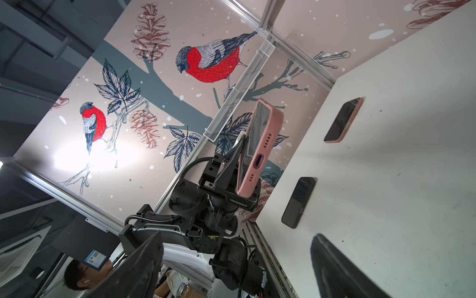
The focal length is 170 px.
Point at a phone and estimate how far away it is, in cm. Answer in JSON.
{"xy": [305, 186], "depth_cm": 50.3}
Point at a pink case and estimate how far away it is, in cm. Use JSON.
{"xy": [245, 190], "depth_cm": 13.4}
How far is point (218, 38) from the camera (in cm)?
76.8
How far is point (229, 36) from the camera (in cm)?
77.4
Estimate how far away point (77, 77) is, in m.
0.693
